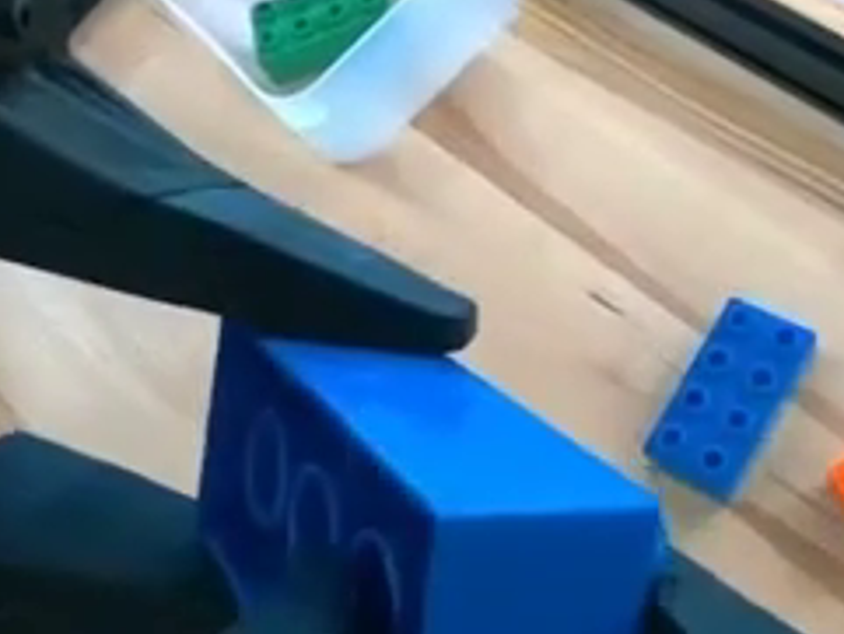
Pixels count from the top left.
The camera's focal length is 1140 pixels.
Camera stays still; the blue block seen at (751, 362) moves. Right or left to be horizontally centred? -> left
With fingers that open to 2 inches, is the blue block seen at (751, 362) too wide for the gripper to close around it? (yes/no) -> No.
